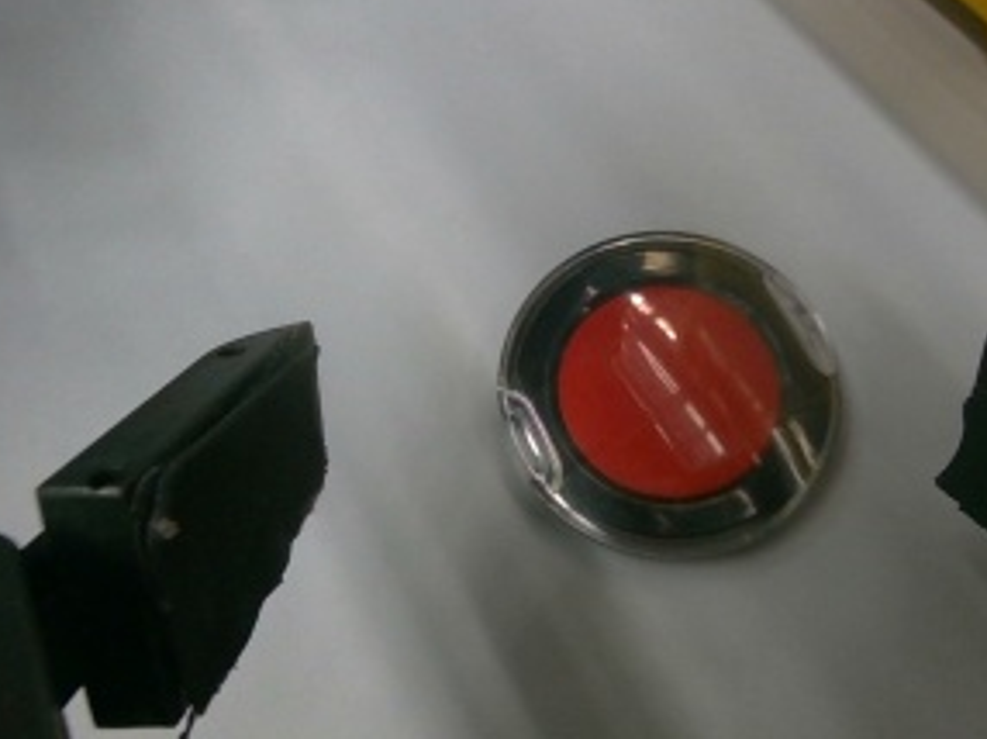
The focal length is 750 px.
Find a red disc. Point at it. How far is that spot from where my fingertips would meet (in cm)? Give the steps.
Where the fingertips would meet: pixel (624, 367), depth ≈ 11.2 cm
Red disc: pixel (667, 388), depth ≈ 13.6 cm
Forward = object depth - fingertip depth = 13.6 - 11.2 = 2.4 cm
Right of the fingertips ≈ 1.0 cm
Down from the fingertips ≈ 0.5 cm
Distance = √(forward² + right² + down²) = √(2.4² + 1.0² + 0.5²) = 2.6 cm
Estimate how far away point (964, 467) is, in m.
0.09
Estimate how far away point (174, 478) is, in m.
0.06
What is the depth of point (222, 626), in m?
0.07
